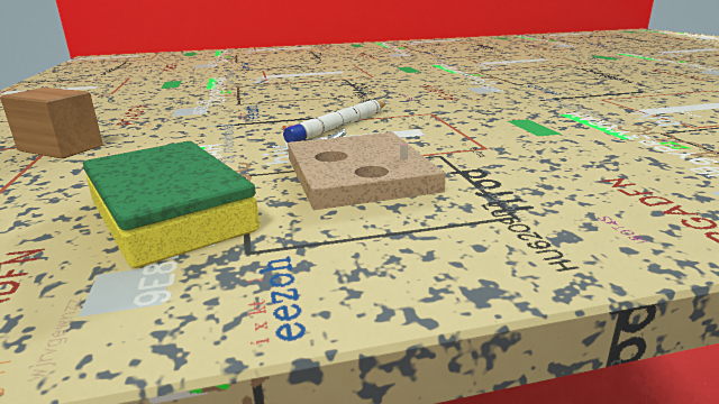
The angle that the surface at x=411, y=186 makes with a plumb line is 0 degrees.
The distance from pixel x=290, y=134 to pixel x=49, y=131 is 160 millimetres.
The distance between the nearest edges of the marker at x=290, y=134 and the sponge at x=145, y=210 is 79 millimetres.
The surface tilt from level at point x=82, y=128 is 90 degrees.
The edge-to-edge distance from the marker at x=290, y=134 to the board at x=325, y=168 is 27 millimetres.
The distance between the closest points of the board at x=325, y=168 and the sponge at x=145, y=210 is 31 millimetres.
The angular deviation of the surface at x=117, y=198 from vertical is 90 degrees.
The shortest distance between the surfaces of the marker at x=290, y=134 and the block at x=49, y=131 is 134 millimetres.
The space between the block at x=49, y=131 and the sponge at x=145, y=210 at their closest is 94 millimetres.
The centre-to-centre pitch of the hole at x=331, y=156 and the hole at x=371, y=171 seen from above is 36 millimetres.
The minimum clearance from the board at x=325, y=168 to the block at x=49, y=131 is 148 millimetres.
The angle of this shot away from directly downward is 66 degrees.
